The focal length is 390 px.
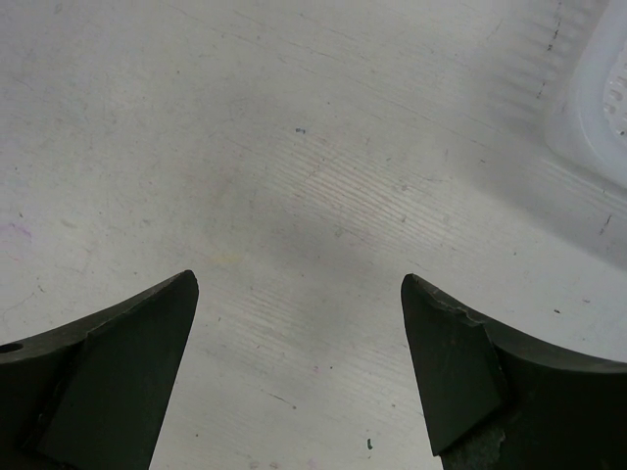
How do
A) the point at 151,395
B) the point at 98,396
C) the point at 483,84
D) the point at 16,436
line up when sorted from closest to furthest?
the point at 16,436, the point at 98,396, the point at 151,395, the point at 483,84

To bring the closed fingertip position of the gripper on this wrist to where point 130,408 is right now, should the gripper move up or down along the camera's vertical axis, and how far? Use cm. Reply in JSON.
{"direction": "down", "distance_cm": 2.7}

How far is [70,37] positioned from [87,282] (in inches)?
7.01

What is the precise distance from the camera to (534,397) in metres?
0.061

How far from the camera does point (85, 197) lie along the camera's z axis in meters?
0.280

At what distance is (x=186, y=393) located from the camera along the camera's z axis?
0.286 metres

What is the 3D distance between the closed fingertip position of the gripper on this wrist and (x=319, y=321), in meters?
0.136

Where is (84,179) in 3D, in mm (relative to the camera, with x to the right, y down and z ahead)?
(-168, -45, 279)

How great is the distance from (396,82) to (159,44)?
0.559 feet

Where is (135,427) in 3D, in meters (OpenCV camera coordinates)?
(-0.047, 0.049, 0.101)

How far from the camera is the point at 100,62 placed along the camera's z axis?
273 millimetres

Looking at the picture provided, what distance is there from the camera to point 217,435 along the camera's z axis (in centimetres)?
28.7

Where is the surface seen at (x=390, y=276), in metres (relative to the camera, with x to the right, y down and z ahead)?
(0.055, 0.026, 0.274)

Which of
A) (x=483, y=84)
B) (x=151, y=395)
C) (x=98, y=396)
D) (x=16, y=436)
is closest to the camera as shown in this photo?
(x=16, y=436)

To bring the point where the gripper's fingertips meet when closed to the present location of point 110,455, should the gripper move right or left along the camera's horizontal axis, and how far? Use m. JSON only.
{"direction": "left", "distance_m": 0.041}

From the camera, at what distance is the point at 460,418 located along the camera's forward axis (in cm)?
9.1

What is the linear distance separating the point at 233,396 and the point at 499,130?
27.0cm

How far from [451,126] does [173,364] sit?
0.232m

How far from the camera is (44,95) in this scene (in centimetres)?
27.7

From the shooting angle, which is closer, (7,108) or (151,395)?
(151,395)

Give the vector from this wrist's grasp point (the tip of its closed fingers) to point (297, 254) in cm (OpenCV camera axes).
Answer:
(-0.6, -0.7, 12.6)

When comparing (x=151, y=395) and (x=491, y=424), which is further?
(x=151, y=395)

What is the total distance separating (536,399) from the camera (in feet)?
0.198

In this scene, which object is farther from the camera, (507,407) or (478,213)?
(478,213)

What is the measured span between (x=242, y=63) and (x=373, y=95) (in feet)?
0.313

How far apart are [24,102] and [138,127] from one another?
8.8 centimetres

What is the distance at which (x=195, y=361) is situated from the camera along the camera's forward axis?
28.4 cm
